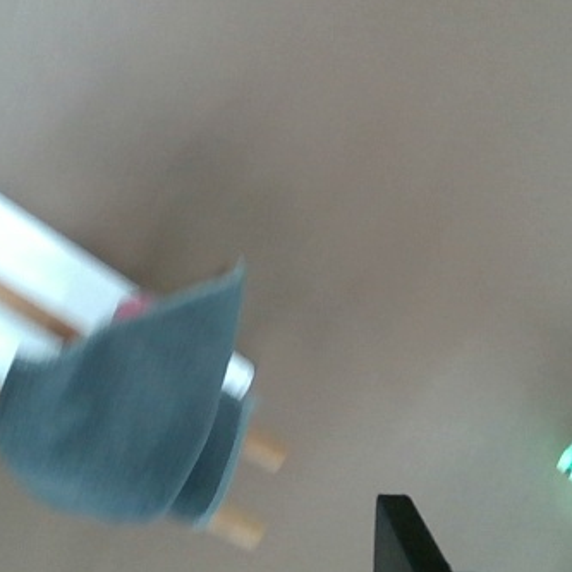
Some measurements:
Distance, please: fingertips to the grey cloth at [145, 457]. The grey cloth at [145, 457] is 6.4 in away.
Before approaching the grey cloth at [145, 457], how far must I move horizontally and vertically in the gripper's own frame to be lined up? Go 1.1 in to the left and 1.9 in down.
